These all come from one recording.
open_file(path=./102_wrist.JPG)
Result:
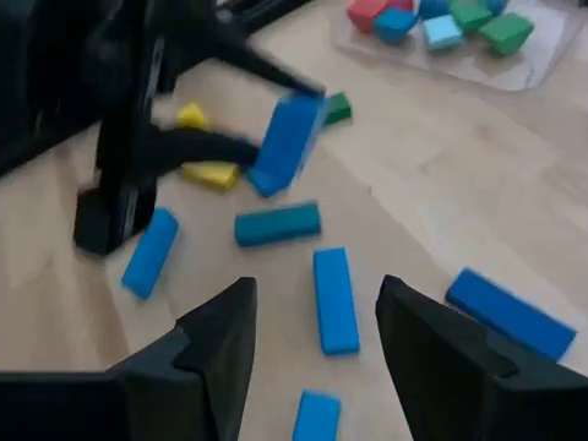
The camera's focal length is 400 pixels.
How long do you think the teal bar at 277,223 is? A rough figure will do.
7 cm
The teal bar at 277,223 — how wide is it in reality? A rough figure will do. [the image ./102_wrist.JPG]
3 cm
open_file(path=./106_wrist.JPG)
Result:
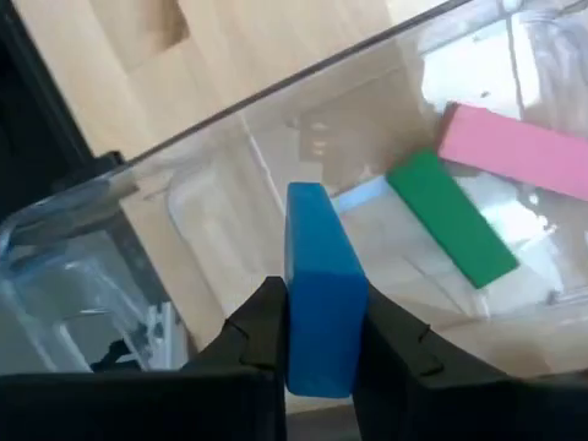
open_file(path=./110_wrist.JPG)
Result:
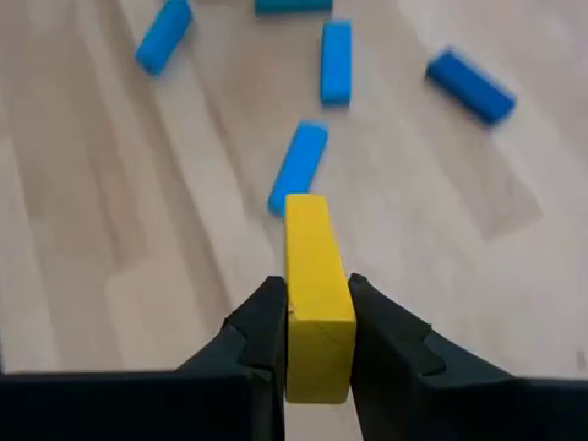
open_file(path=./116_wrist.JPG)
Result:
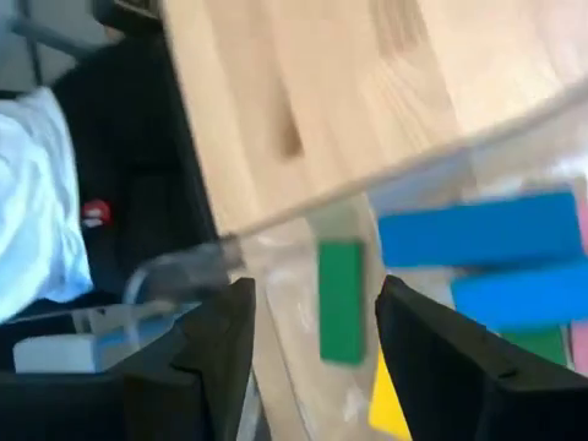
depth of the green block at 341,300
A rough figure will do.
24 cm
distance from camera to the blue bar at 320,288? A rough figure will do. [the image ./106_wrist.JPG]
8 cm
